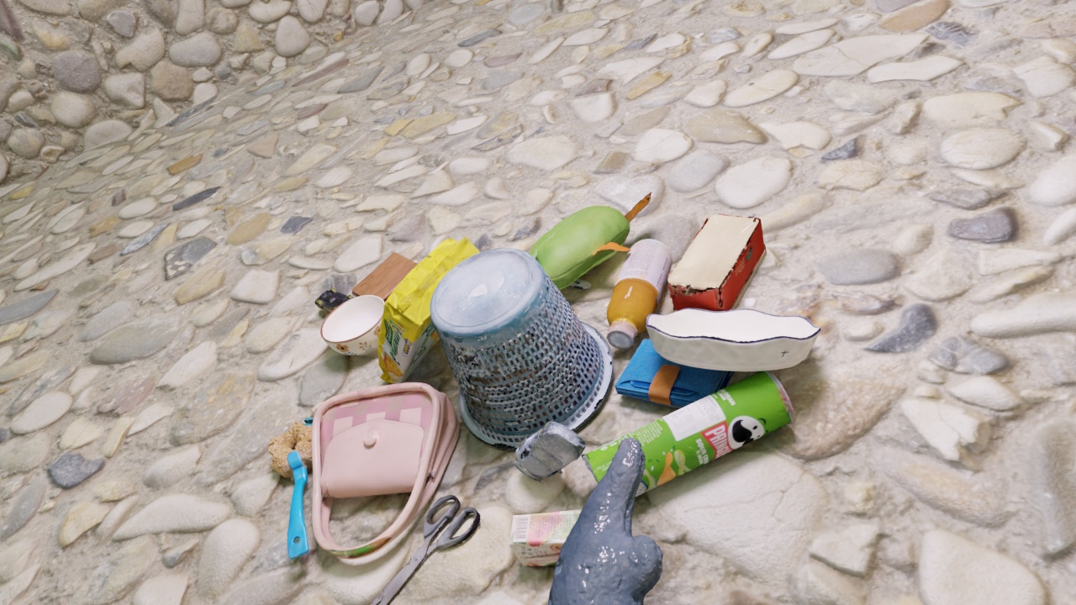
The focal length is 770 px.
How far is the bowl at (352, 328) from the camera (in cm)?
126.2
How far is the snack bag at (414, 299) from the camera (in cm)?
111.8
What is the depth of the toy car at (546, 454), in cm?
90.8
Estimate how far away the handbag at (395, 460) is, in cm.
100.1
